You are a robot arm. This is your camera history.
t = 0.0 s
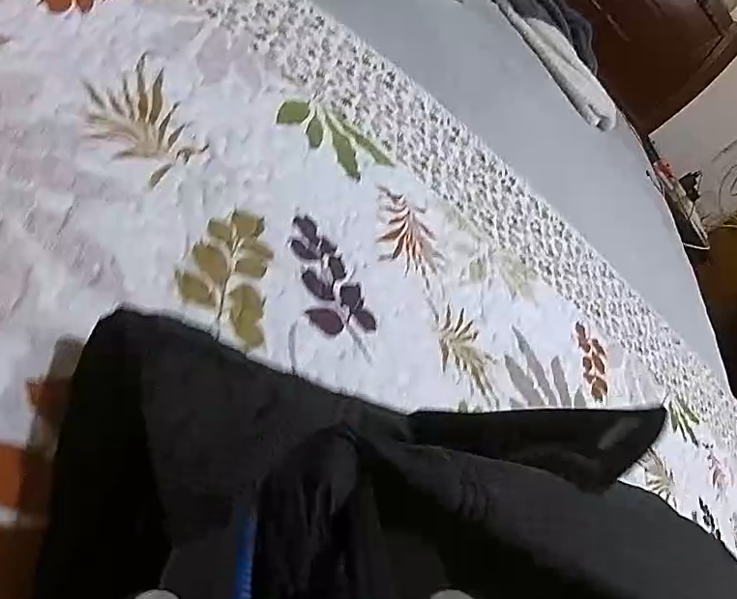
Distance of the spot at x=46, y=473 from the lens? 17.9cm
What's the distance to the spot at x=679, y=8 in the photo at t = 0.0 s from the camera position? 164.8cm
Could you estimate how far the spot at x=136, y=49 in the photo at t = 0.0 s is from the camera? 34.7cm
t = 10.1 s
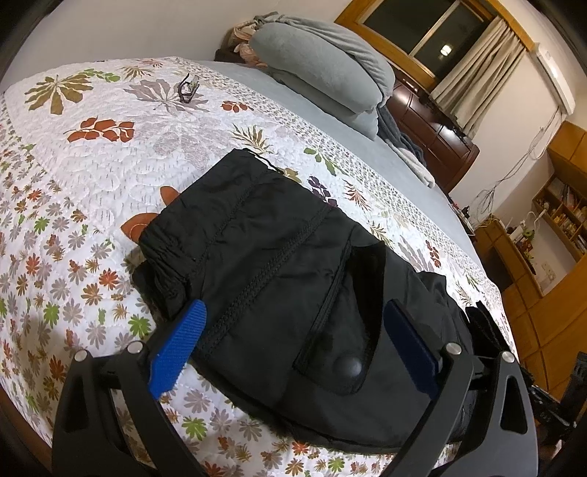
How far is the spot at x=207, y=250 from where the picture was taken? 12.3cm
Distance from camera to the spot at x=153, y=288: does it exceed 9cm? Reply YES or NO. YES
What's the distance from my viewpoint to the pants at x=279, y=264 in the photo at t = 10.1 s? 14.4cm
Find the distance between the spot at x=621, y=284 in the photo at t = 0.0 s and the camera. 81.4cm
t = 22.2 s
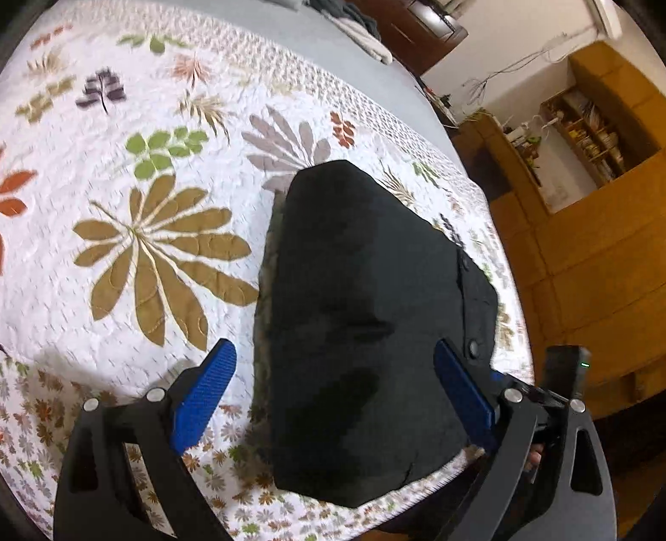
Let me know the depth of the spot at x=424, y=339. 16.3cm
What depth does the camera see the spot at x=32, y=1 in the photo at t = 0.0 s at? 29.8cm
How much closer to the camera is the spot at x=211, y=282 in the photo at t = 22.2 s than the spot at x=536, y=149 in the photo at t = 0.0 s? 69.3cm
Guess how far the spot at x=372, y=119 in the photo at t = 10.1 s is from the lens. 99.9cm
